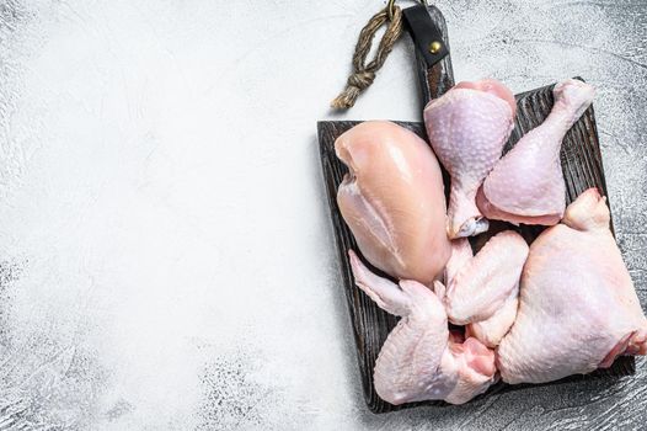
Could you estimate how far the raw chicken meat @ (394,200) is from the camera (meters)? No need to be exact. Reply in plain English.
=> That's 1.3 metres.
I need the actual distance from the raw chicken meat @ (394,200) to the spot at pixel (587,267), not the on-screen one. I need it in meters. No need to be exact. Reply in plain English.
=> About 0.2 metres apart.
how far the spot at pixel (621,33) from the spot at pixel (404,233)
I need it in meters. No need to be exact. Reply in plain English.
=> About 0.4 metres, straight-line.
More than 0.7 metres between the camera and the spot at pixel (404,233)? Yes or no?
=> Yes.
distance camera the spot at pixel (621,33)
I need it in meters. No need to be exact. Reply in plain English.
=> Roughly 1.4 metres.
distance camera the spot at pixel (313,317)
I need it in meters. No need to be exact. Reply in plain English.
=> Looks like 1.4 metres.
